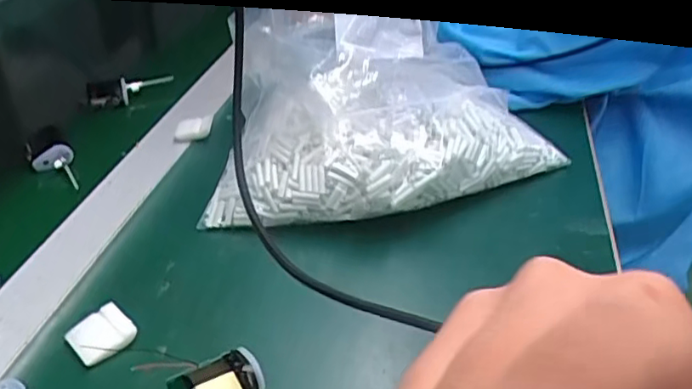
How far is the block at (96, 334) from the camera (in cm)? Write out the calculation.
Endpoints: (76, 355), (127, 316)
Real size ≈ 4.3 cm
Size in pixels = √((127 - 76)² + (355 - 316)²) = 64 px
Focal length ≈ 610 px
Distance from the camera = focal length × real size / size in pixels = 610 × 4.3 / 64 = 41.0 cm
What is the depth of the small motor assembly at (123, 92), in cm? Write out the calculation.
Endpoints: (86, 84), (173, 80)
Real size ≈ 9.9 cm
Size in pixels = √((173 - 86)² + (84 - 80)²) = 87 px
Distance from the camera = focal length × real size / size in pixels = 610 × 9.9 / 87 = 69.4 cm
